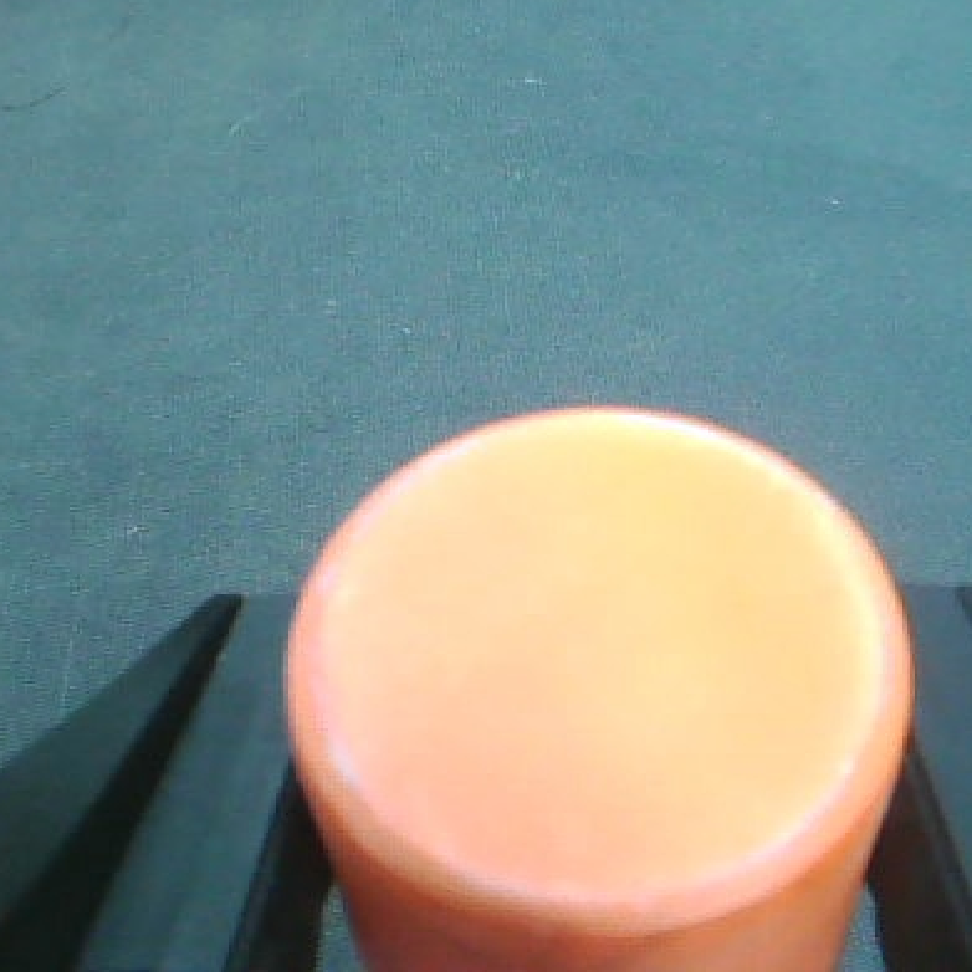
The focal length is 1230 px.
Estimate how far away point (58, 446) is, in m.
0.498
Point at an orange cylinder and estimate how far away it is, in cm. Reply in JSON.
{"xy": [597, 660], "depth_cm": 9.2}
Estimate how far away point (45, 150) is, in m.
0.624
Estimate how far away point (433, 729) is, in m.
0.088
